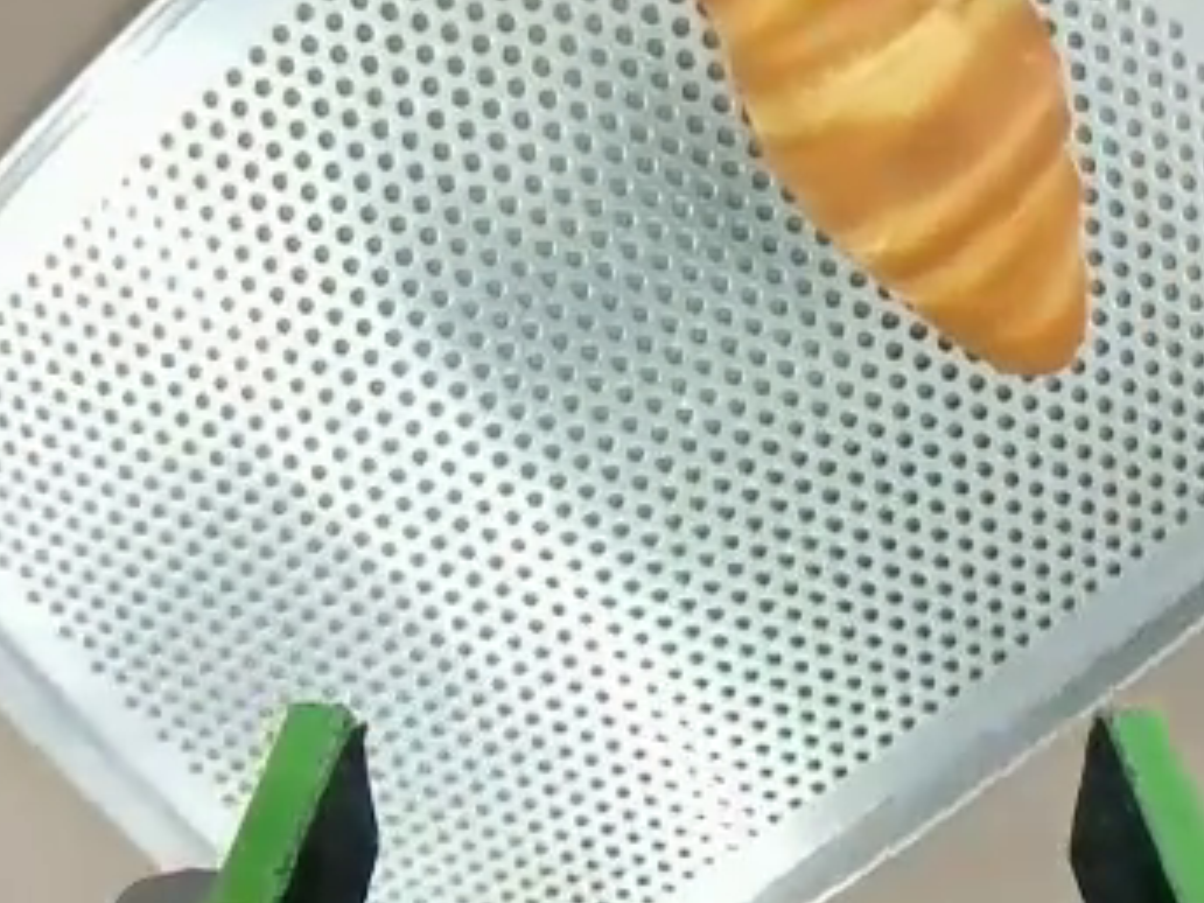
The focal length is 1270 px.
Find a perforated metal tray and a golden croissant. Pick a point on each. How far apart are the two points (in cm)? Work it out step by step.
Perforated metal tray: pixel (477, 561), depth ~ 33.2 cm
Golden croissant: pixel (894, 103), depth ~ 25.8 cm
Gap across the image ~ 14.7 cm
Depth gap = 33.2 - 25.8 = 7.4 cm
Total distance = sqrt(gap across the image**2 + depth gap**2) = sqrt(14.7**2 + 7.4**2) = 16.5 cm
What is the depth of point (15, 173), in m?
0.292
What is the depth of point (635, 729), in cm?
34.7
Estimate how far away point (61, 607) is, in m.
0.329
